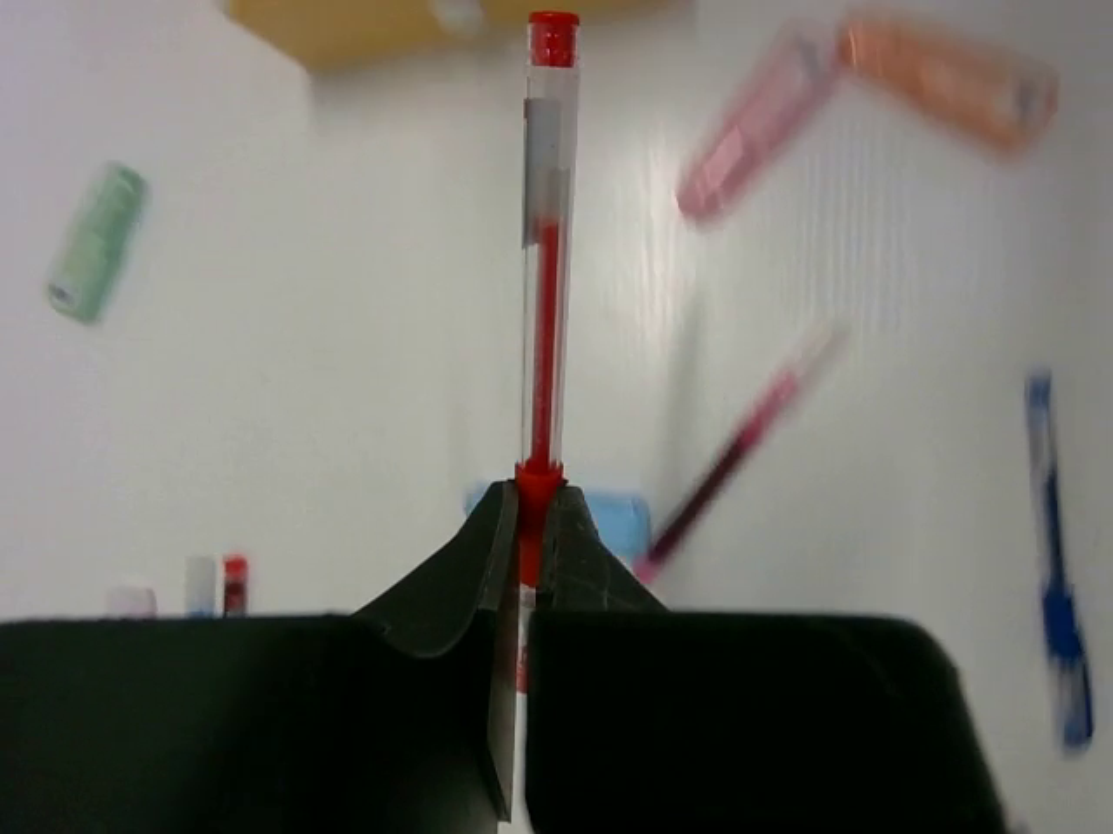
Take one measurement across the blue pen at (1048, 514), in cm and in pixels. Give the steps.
Physical span ~ 15.1 cm
Edges: (1030, 376), (1079, 748)
Apparent span = sqrt((1079 - 1030)**2 + (748 - 376)**2) = 375 px
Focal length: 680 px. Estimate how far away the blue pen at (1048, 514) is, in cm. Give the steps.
Depth = focal length * physical span / apparent span = 680 * 15.1 / 375 = 27.4 cm
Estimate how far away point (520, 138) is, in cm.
30.7
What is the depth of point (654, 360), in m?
0.300
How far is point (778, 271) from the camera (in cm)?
28.6
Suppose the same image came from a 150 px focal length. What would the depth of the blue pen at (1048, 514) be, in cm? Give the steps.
Depth = focal length * physical span / apparent span = 150 * 15.1 / 375 = 6.0 cm
